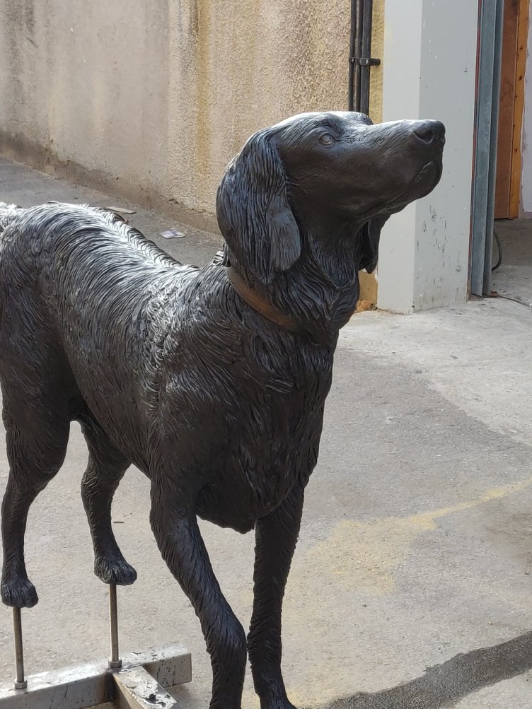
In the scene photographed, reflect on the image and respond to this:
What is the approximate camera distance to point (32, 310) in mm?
2569

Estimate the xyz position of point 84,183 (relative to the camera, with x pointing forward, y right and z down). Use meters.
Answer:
(9.64, -1.58, -1.49)

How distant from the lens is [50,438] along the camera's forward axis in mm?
2651

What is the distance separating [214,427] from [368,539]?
202cm

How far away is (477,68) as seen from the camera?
6369mm

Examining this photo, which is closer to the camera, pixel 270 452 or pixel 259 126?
pixel 270 452

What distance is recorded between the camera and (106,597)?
360 centimetres

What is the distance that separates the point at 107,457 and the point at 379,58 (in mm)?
4164

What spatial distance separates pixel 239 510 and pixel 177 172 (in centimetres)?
654

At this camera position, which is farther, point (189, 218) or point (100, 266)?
point (189, 218)

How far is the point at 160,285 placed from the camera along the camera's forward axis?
2339mm

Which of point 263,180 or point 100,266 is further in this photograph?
point 100,266

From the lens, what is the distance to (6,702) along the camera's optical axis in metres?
2.89

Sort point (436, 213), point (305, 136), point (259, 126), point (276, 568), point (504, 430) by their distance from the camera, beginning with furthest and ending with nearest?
point (259, 126), point (436, 213), point (504, 430), point (276, 568), point (305, 136)

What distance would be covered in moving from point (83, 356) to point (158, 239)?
5.72 metres

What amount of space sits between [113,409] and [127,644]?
1.20 m

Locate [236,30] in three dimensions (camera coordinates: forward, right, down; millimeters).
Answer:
(7612, -203, -2239)

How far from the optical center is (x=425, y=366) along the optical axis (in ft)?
18.6

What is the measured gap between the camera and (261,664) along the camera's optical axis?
95.0 inches

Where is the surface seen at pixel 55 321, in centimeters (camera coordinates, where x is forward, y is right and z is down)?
(254, -48, -7)

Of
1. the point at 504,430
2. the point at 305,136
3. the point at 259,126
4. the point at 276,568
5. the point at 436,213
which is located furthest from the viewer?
the point at 259,126

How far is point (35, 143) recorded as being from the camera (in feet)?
33.4

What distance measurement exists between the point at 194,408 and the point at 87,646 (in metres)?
1.47
